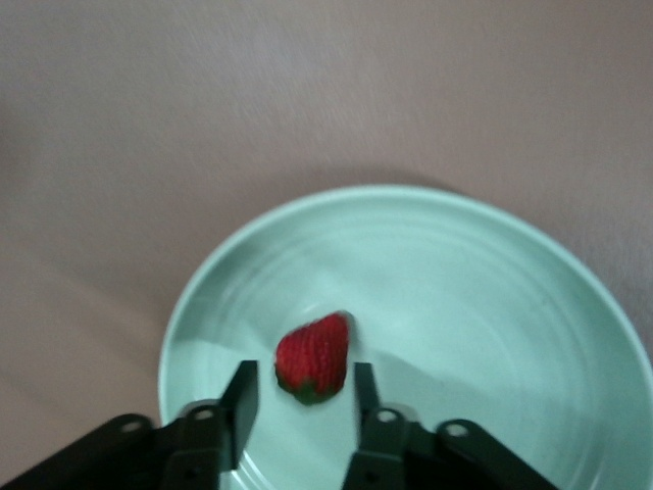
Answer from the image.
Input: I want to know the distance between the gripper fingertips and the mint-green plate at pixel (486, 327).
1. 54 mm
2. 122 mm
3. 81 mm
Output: 3
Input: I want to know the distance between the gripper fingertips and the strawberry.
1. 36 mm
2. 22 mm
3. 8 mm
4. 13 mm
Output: 1
